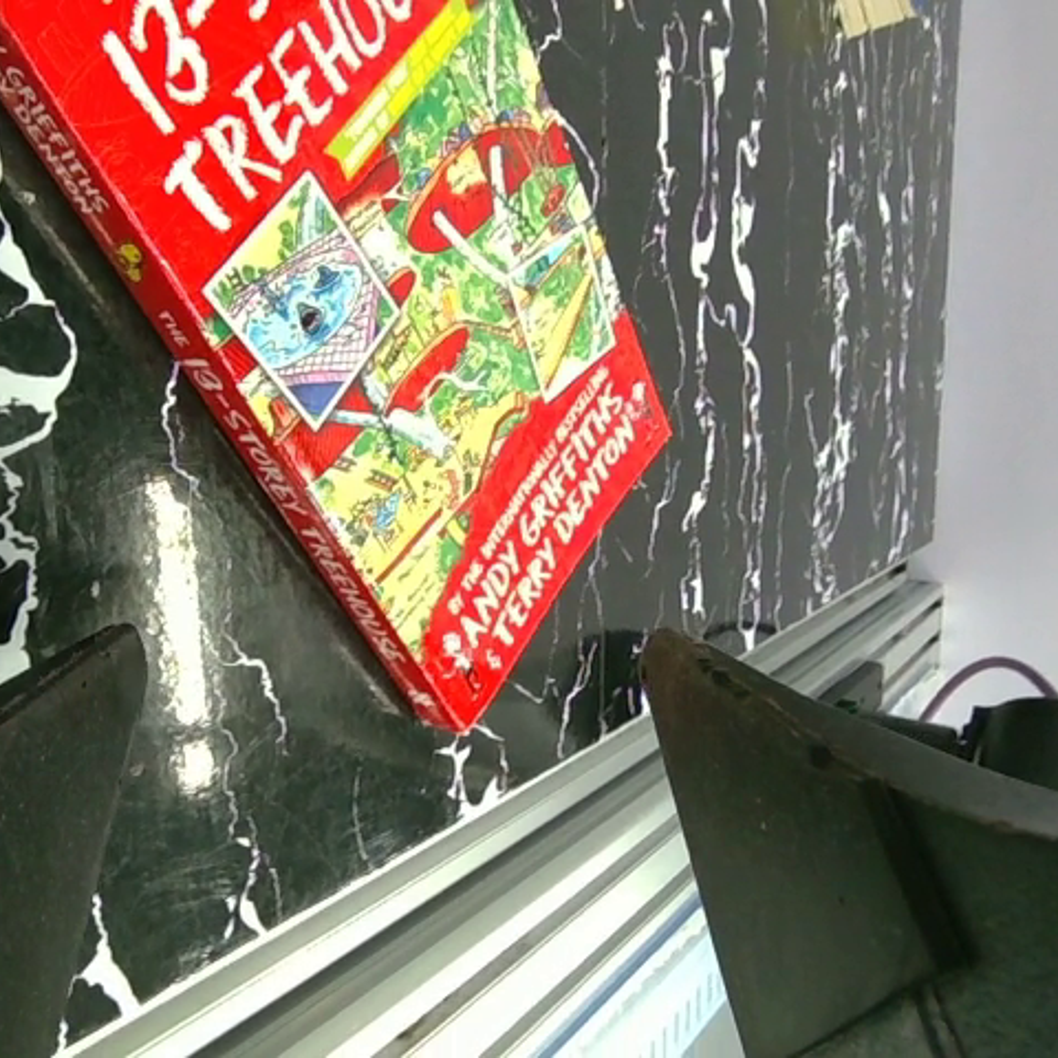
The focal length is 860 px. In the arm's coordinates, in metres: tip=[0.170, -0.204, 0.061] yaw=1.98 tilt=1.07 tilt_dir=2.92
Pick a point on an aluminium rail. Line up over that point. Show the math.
Aluminium rail: at (585, 904)
Spot straight below the gripper: (212, 610)
Error right in the picture ≈ 0.163 m
Error up in the picture ≈ -0.129 m
Picture right, in the arm's axes = (cos(yaw), sin(yaw)) = (cos(1.98), sin(1.98)) = (-0.398, 0.917)
Picture up, in the arm's axes = (-sin(yaw), cos(yaw)) = (-0.917, -0.398)
Move = error right * picture right + error up * picture up = 0.163 * (-0.398, 0.917) + (-0.129) * (-0.917, -0.398) = (0.053, 0.201) m
New position = tip + move = (0.170, -0.204) + (0.053, 0.201) = (0.223, -0.003) m
Distance to move = sqrt(0.053^2 + 0.201^2) = 0.208 m
Lined up already (within 0.02 m)? 0.208 >= 0.02, so no
